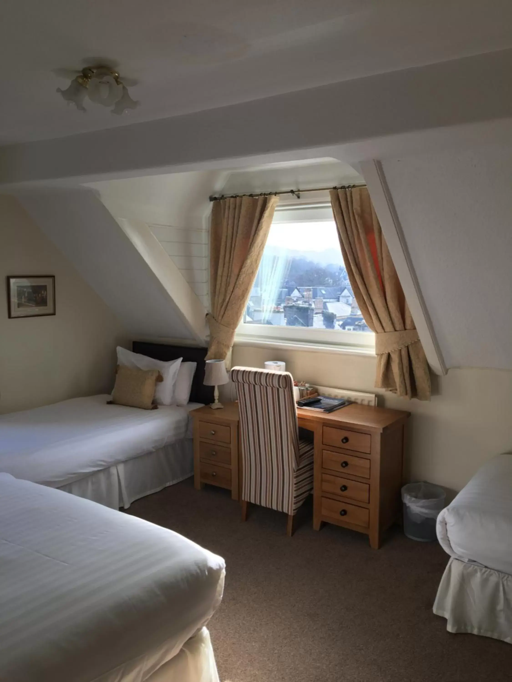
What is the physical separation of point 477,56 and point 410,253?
3.15ft

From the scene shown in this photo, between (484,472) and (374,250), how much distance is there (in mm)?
1397

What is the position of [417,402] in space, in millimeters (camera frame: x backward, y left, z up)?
(-3383, -1007, -383)

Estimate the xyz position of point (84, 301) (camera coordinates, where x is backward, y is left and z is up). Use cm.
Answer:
(-445, 140, 32)

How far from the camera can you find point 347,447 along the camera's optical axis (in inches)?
124

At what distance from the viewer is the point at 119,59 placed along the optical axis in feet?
6.25

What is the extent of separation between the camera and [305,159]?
2430 millimetres

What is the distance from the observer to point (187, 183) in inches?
152

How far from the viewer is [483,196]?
216 centimetres

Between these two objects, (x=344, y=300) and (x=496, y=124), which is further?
(x=344, y=300)

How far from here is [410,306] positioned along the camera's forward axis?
9.43 ft

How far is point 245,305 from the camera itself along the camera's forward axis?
13.3ft

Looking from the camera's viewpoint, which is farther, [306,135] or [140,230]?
[140,230]

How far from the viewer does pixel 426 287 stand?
2.75 meters

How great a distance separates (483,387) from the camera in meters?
3.13

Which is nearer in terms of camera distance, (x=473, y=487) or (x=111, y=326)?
(x=473, y=487)

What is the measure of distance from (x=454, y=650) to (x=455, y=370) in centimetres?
151

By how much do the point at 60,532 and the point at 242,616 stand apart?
3.23 feet

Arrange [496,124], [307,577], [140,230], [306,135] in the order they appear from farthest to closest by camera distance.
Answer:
[140,230] → [307,577] → [306,135] → [496,124]

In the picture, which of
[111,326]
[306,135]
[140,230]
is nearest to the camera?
[306,135]

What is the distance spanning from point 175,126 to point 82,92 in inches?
26.2

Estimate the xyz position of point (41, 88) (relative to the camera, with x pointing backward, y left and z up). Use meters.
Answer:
(-2.21, 0.87, 1.03)

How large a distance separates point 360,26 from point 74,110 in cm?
148
